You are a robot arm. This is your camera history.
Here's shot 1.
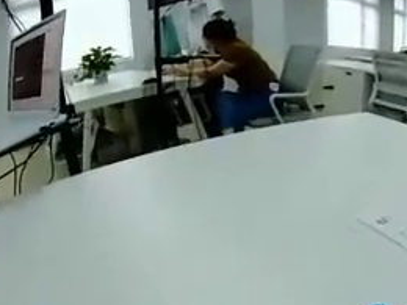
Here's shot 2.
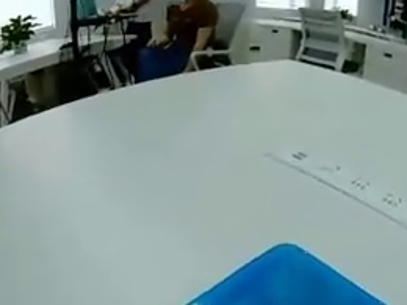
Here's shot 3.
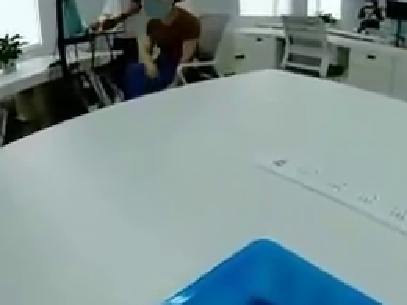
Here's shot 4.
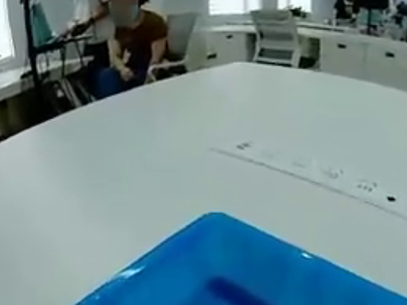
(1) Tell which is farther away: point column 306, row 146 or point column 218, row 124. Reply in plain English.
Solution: Point column 218, row 124 is more distant.
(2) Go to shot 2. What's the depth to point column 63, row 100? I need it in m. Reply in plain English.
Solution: Point column 63, row 100 sits about 2.402 m away.
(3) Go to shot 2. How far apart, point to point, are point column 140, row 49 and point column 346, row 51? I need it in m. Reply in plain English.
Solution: I'd say 1.482 m.
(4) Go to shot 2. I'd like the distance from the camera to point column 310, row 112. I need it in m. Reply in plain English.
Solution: It's about 0.542 m away.
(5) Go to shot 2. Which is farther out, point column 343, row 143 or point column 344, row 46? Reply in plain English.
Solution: Point column 344, row 46 lies farther out.
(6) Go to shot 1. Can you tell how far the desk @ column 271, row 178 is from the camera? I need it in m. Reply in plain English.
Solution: It's 0.550 m away.
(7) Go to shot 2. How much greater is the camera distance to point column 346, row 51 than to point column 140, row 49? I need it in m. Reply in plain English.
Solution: Just about 0.297 m.
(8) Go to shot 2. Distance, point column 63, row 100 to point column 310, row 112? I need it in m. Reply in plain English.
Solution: 2.275 m or so.
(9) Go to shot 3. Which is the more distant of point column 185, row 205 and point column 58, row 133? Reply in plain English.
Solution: Point column 58, row 133 is more distant.
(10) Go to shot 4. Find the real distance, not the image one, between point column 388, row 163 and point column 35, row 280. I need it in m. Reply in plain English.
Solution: Straight line: 0.406 m.
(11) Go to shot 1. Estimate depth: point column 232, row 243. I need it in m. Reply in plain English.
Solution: 0.389 m, roughly.
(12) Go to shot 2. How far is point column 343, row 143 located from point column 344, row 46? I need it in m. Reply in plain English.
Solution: About 2.098 m, straight-line.
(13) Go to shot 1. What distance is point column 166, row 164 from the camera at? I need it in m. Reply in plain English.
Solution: Somewhere near 0.652 m.
